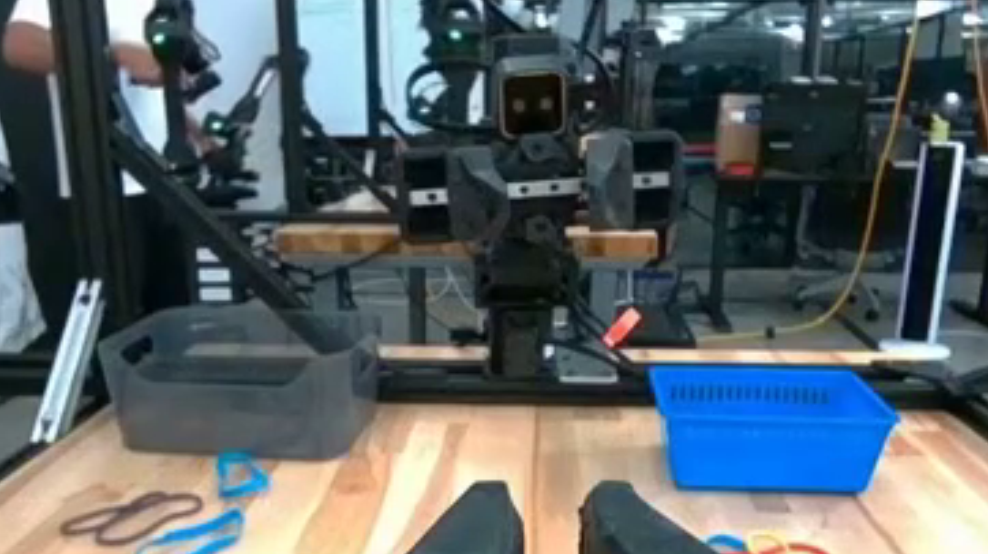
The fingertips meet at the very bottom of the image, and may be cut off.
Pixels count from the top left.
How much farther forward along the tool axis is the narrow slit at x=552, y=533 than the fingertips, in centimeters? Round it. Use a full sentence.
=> The forward offset of the narrow slit at x=552, y=533 from the gripper's fingertips along the gripper's pointing direction is 38 centimeters.
